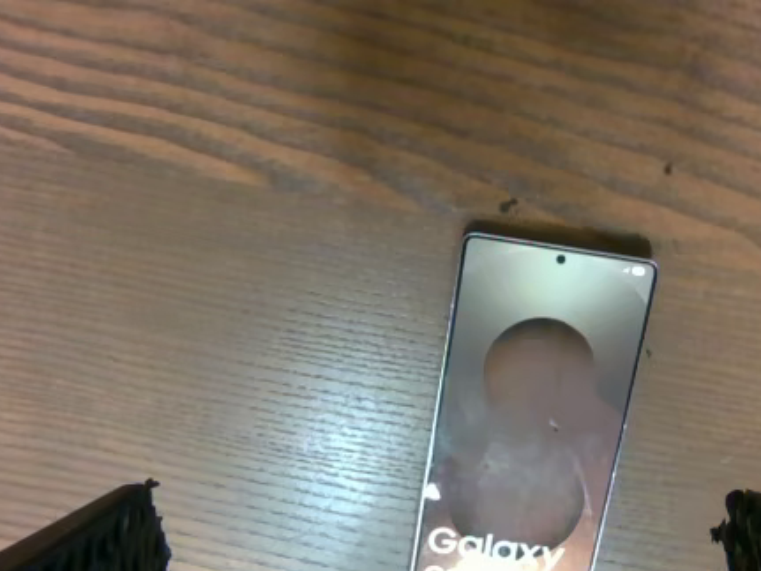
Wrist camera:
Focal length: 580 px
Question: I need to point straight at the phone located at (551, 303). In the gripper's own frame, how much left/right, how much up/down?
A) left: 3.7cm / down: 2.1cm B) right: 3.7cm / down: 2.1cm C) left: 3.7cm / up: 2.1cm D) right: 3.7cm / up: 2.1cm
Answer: B

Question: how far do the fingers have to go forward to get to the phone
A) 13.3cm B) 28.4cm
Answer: A

